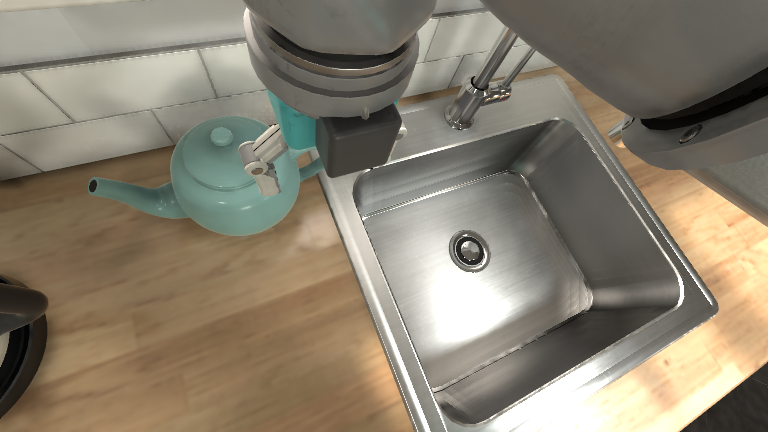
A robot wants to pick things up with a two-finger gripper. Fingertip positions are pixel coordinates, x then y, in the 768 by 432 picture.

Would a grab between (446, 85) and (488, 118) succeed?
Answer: No

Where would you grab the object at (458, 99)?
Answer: [[450, 100], [489, 104]]

